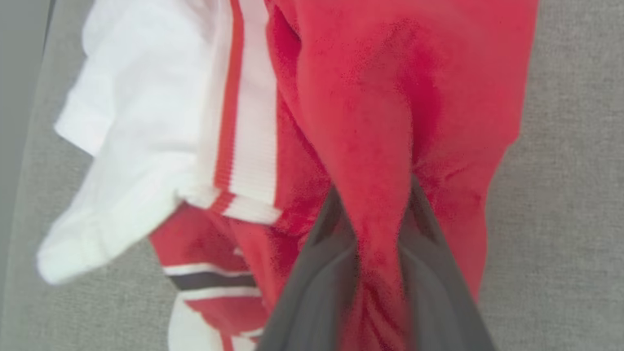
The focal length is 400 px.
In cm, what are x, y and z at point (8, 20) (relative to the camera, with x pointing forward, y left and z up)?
(57.7, 39.5, 20.5)

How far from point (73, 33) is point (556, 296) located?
284 millimetres

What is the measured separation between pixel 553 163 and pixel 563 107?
0.94 inches

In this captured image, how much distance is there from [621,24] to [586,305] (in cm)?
11.7

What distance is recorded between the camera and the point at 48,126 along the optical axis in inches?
9.57

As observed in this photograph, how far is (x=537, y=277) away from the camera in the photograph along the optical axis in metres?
0.144

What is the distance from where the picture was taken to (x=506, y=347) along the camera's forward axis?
0.479 feet

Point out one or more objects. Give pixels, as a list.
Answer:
- white sleeve [141,102]

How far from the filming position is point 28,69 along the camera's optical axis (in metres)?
0.615

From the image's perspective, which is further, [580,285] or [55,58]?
[55,58]

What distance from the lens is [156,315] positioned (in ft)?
0.658

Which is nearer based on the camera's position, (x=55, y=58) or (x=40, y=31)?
(x=55, y=58)

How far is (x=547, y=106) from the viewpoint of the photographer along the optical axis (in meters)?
0.148

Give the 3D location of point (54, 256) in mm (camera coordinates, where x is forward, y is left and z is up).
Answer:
(138, 78, -25)

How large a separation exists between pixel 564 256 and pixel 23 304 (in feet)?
0.873

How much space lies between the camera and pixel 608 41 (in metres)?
0.143

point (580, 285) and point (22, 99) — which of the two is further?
point (22, 99)

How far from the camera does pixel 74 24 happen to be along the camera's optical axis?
251 millimetres
